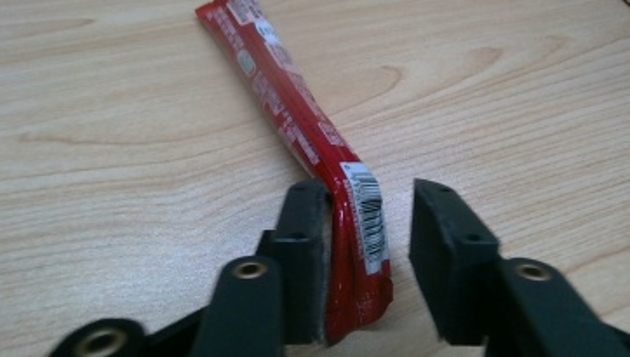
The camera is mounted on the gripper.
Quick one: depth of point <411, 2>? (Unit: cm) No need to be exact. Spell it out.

eighteen centimetres

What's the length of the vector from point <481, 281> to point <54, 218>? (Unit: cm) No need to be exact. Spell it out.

twelve centimetres

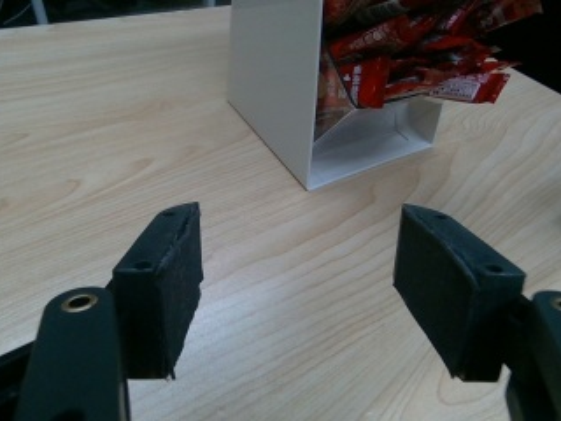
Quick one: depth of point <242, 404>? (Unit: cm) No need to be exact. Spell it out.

seventeen centimetres

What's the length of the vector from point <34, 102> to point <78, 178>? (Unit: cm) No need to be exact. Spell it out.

ten centimetres

